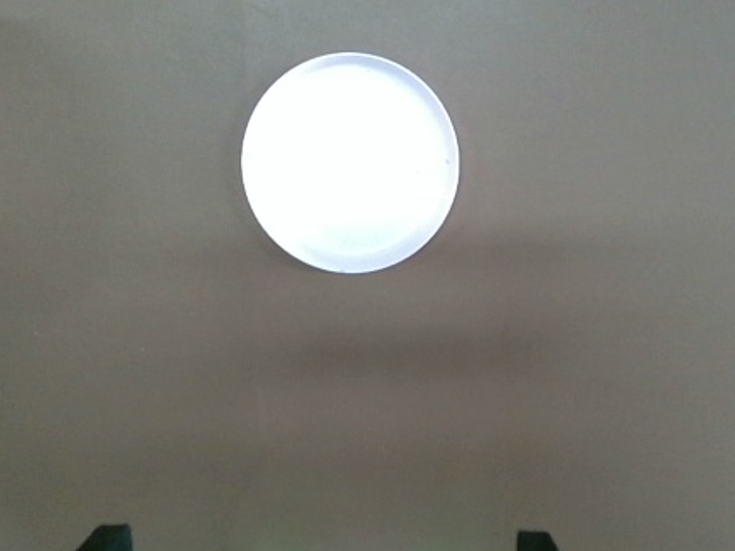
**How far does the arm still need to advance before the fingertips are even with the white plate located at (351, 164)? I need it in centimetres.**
Around 43 centimetres to go.

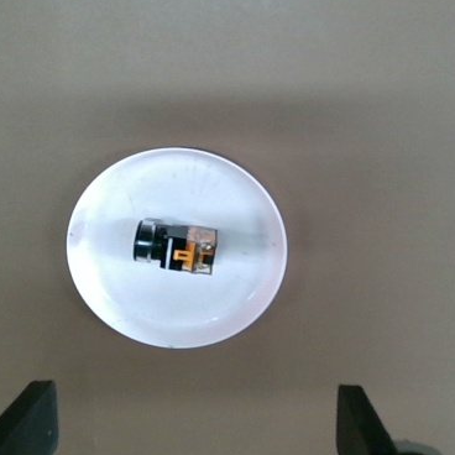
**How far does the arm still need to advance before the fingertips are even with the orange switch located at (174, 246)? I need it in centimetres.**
Around 23 centimetres to go.

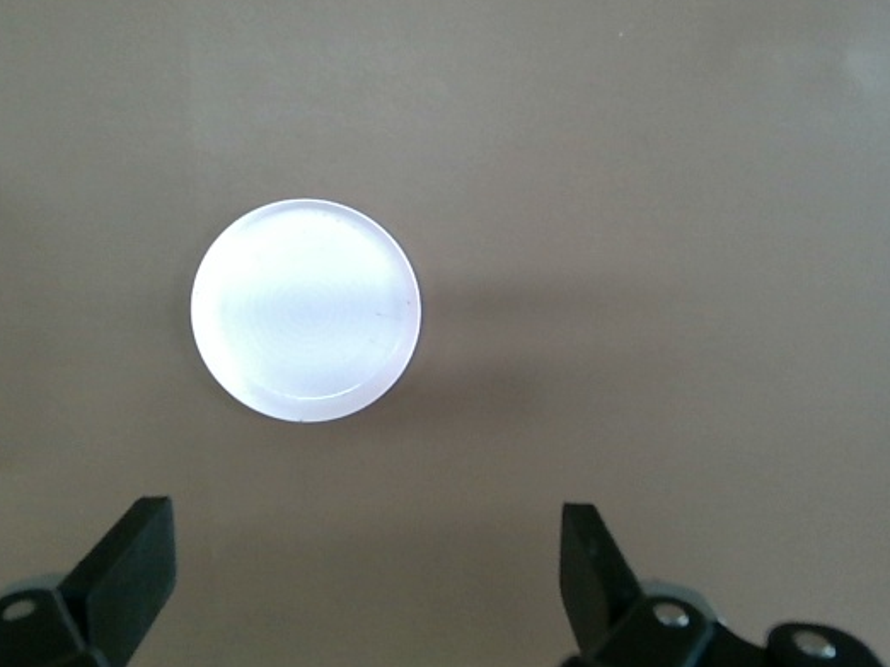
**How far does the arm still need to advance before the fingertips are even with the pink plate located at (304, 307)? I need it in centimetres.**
Around 39 centimetres to go.

